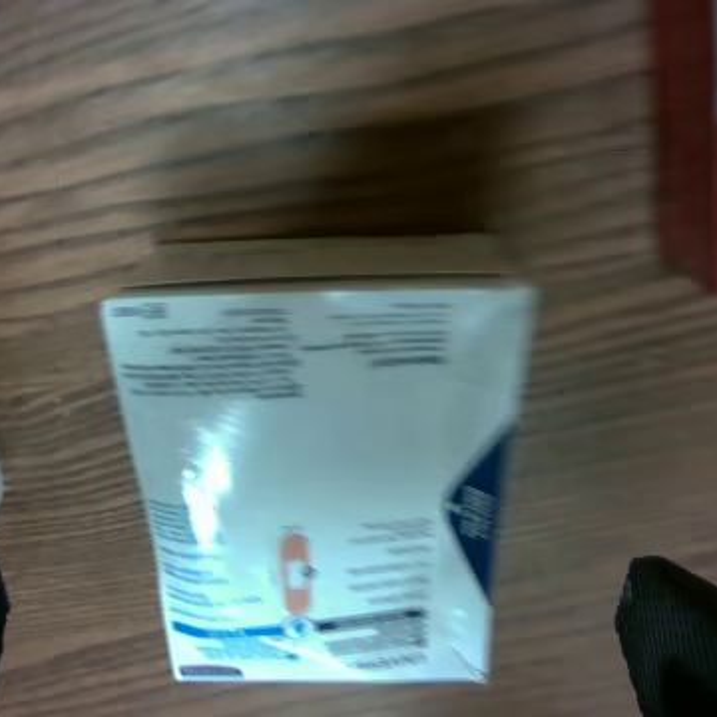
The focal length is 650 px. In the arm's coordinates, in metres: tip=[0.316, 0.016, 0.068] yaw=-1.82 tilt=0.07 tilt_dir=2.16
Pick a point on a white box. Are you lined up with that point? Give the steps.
White box: pixel (319, 389)
Spot straight below the gripper: (313, 432)
Offset right in the image ~ 0.002 m
Offset up in the image ~ 0.010 m
Image right, in the arm's axes = (cos(yaw), sin(yaw)) = (cos(-1.82), sin(-1.82)) = (-0.247, -0.969)
Image up, in the arm's axes = (-sin(yaw), cos(yaw)) = (0.969, -0.247)
Move = offset right * image right + offset up * image up = 0.002 * (-0.247, -0.969) + 0.010 * (0.969, -0.247) = (0.009, -0.004) m
Goal = tip + move = (0.316, 0.016) + (0.009, -0.004) = (0.325, 0.012) m
Length of the move = sqrt(0.009**2 + (-0.004)**2) = 0.010 m
Lined up (within 0.02 m)? 0.010 < 0.02, so yes
